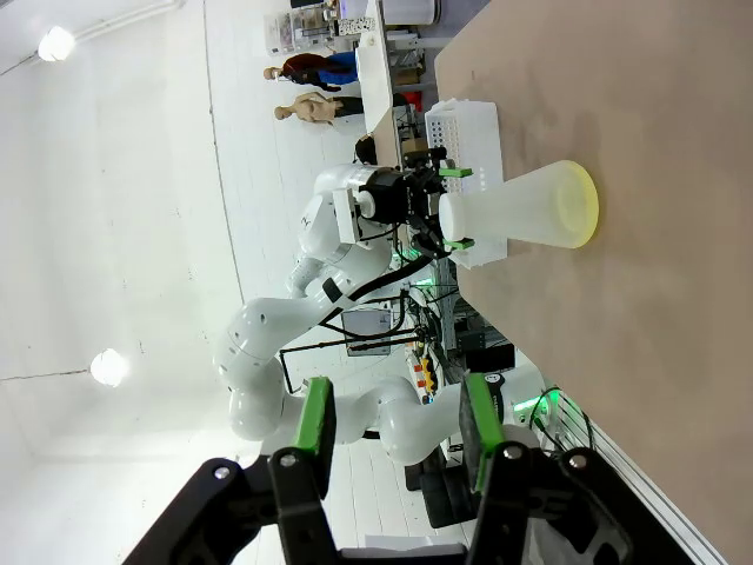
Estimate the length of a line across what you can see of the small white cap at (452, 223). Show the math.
Real span ≈ 5.8 cm
Edges: (452, 193), (452, 240)
Span in the image = 240 − 193 = 47 px
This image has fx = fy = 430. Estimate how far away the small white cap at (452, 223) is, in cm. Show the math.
Depth = focal length × real span ÷ span in the image = 430 × 5.8 ÷ 47 = 53.1 cm
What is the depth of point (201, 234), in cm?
427.2
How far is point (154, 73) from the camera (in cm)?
372.7
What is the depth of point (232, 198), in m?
4.226
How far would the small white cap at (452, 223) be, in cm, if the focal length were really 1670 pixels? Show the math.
Depth = focal length × real span ÷ span in the image = 1670 × 5.8 ÷ 47 = 206.1 cm
